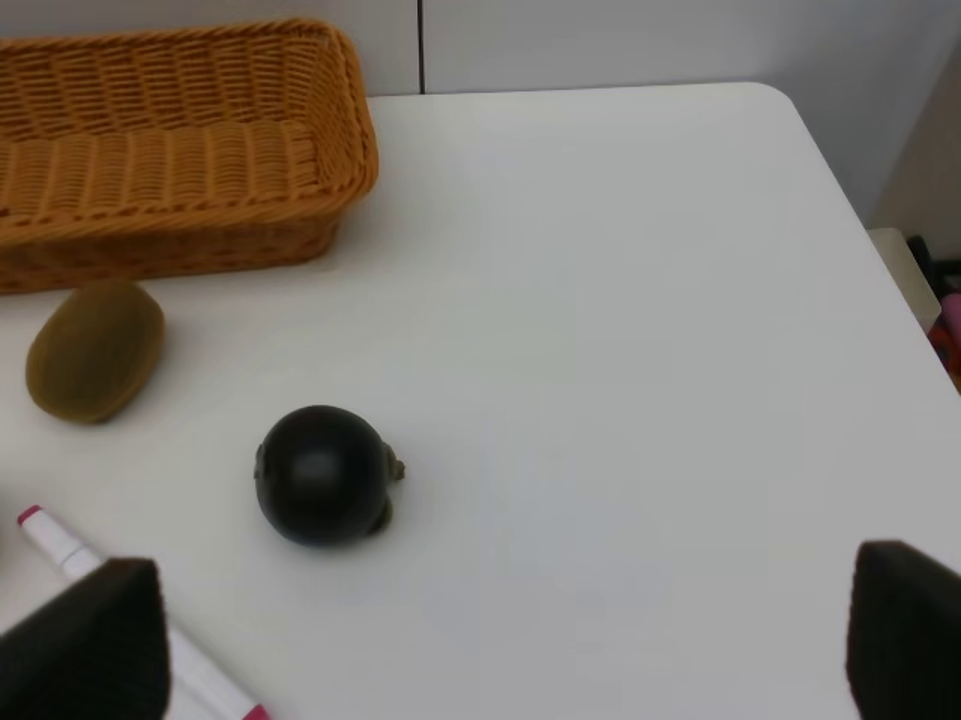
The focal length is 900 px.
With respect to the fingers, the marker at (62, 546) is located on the left.
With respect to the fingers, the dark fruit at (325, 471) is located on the left.
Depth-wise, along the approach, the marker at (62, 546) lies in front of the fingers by 0.247 m.
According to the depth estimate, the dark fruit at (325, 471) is 0.386 m from the camera.
